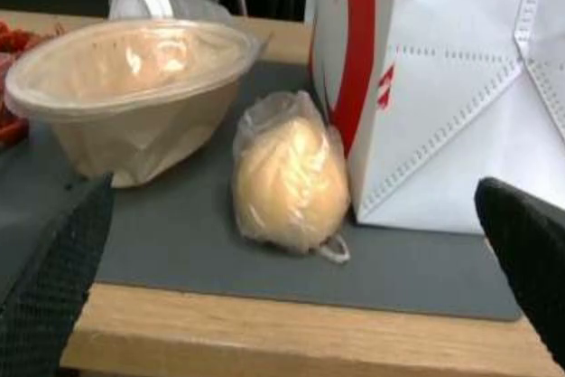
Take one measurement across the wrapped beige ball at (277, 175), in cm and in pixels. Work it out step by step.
True span ≈ 7.4 cm
Edge pixels: (232, 175), (347, 177)
Apparent span = √((347 − 232)² + (177 − 175)²) = 115 px
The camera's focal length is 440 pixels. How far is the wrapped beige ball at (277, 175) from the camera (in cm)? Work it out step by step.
Distance = focal length × true span ÷ apparent span = 440 × 7.4 ÷ 115 = 28.3 cm
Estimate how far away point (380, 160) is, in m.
0.28
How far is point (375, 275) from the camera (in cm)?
26.1
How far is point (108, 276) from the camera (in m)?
0.25
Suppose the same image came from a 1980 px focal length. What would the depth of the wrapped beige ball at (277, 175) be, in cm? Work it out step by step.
Distance = focal length × true span ÷ apparent span = 1980 × 7.4 ÷ 115 = 127.4 cm
